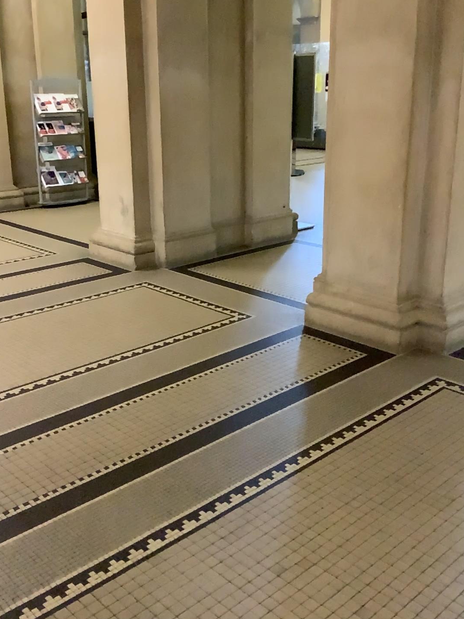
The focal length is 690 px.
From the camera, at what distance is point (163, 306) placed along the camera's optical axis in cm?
487

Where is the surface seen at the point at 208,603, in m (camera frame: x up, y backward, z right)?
(-0.89, -2.13, -0.07)

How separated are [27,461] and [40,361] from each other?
1121 mm

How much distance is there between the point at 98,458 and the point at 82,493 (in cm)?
28

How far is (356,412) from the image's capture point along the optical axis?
3342 millimetres

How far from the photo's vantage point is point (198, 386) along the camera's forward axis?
3637mm

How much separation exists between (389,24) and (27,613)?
3.32 meters

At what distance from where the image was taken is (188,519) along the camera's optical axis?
2529 mm

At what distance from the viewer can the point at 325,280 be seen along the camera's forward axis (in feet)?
14.6

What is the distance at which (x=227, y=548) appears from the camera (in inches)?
93.8

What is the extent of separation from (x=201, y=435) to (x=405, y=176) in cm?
195

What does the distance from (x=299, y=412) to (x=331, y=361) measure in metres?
0.69

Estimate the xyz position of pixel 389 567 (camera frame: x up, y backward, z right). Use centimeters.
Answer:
(-84, -229, 51)

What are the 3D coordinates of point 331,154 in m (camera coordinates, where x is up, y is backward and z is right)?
(0.96, -4.20, 0.61)

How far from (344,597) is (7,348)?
2.68 m

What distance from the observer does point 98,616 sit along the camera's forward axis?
6.80 feet

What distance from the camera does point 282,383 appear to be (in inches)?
145

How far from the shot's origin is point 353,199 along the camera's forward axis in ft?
13.5
